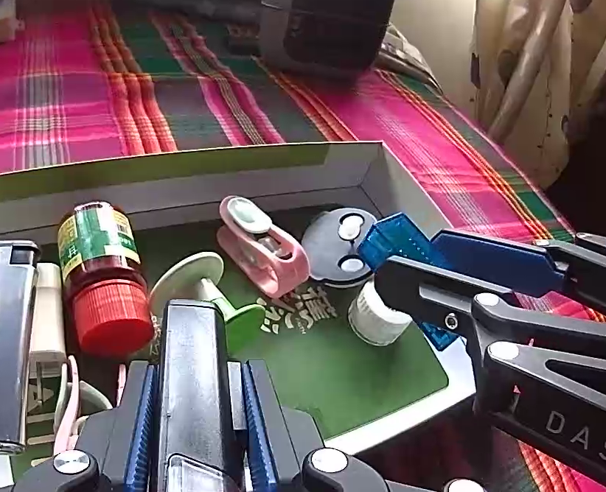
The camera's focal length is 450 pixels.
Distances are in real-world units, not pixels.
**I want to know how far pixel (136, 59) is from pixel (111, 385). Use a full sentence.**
The distance of pixel (136, 59) from pixel (111, 385) is about 28.5 centimeters.

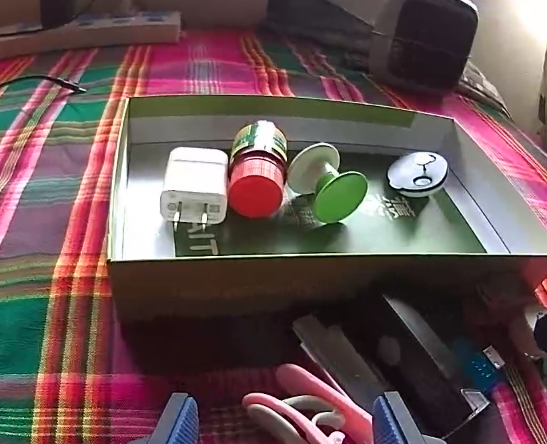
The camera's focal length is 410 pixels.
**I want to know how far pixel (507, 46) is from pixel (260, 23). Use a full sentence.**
The distance of pixel (507, 46) from pixel (260, 23) is about 44.4 centimeters.

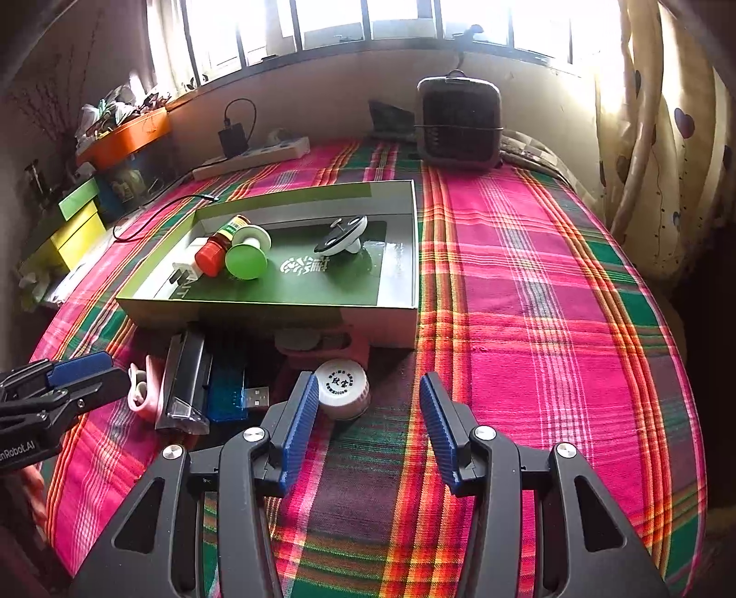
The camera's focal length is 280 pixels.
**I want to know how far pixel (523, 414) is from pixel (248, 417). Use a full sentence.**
The distance of pixel (523, 414) from pixel (248, 417) is about 14.4 centimeters.

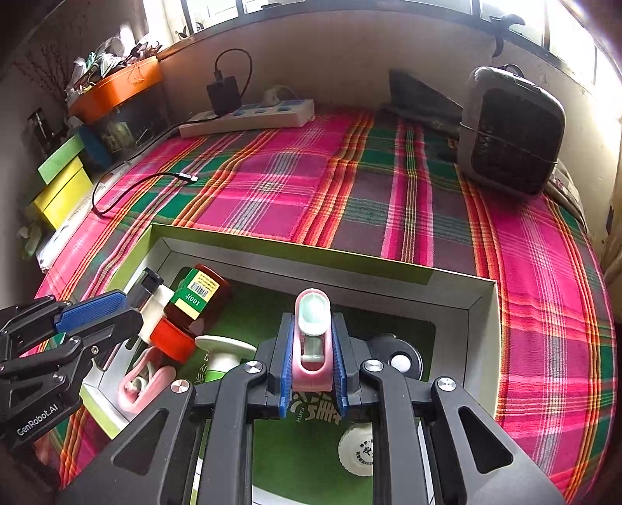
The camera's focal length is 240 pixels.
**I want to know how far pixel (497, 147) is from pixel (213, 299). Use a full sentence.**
The distance of pixel (497, 147) from pixel (213, 299) is about 27.4 centimeters.

